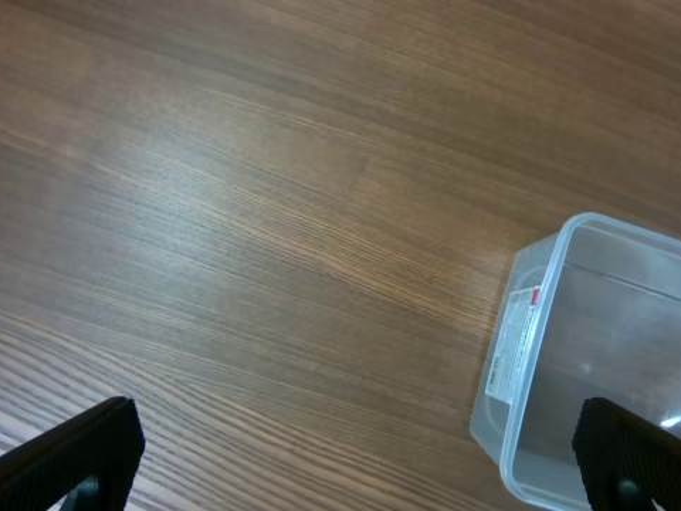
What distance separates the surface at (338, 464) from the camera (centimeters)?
36 centimeters

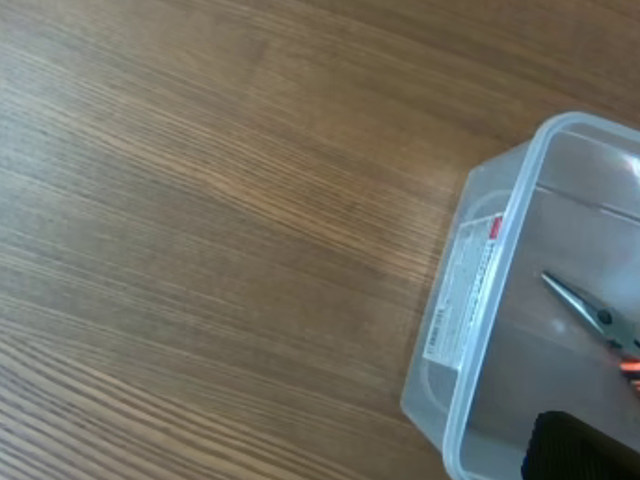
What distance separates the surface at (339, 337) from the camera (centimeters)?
37 centimeters

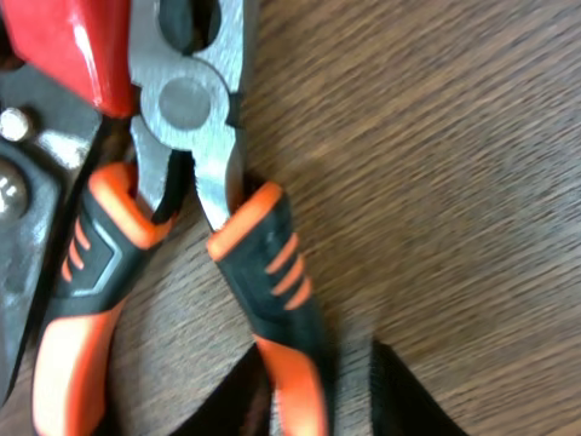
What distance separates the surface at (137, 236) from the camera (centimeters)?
8 centimeters

